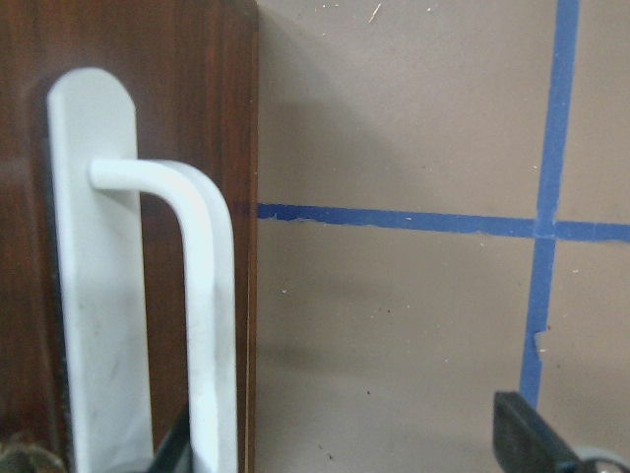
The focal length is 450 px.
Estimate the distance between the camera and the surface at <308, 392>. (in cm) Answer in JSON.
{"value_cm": 27.9}
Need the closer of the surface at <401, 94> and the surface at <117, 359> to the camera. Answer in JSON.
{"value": "surface at <117, 359>"}
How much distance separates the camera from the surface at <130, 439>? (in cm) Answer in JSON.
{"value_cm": 13.8}
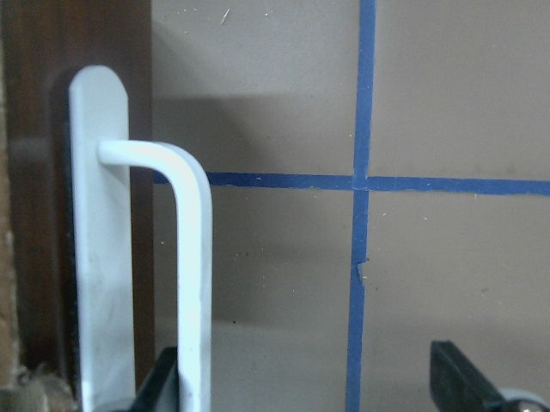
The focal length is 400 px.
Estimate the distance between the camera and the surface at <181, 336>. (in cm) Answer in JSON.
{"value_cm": 13.0}
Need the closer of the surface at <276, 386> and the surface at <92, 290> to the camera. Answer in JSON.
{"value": "surface at <92, 290>"}
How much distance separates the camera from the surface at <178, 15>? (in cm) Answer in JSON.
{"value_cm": 26.6}
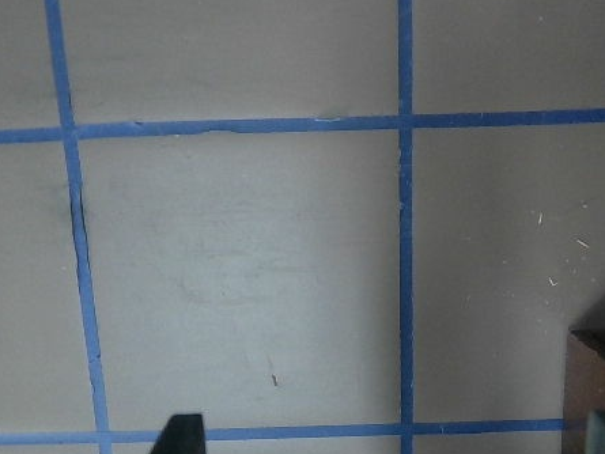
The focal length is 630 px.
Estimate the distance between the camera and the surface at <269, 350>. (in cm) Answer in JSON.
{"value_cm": 47.2}
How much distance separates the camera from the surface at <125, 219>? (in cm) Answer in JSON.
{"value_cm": 47.0}
